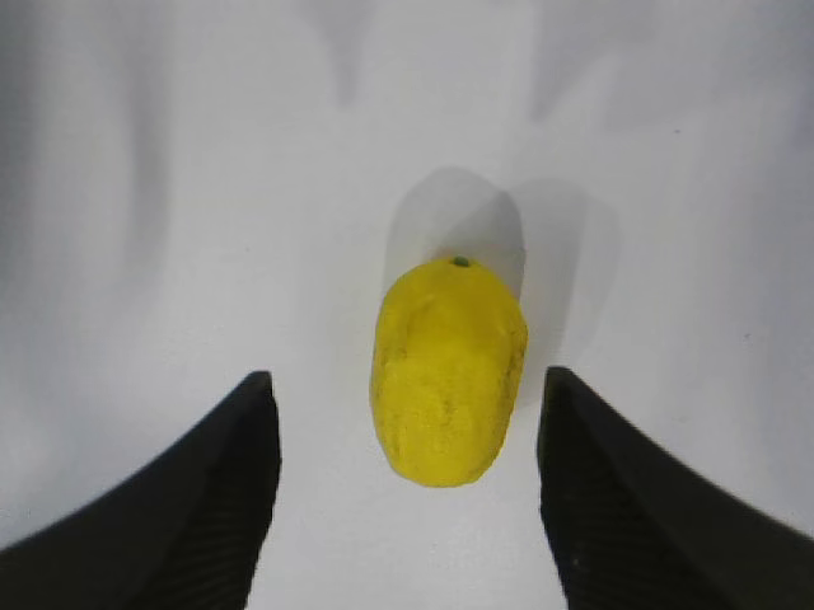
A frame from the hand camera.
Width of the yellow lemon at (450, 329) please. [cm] 4.1 cm
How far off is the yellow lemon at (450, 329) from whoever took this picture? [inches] 6.4 in
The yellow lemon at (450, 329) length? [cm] 6.4 cm
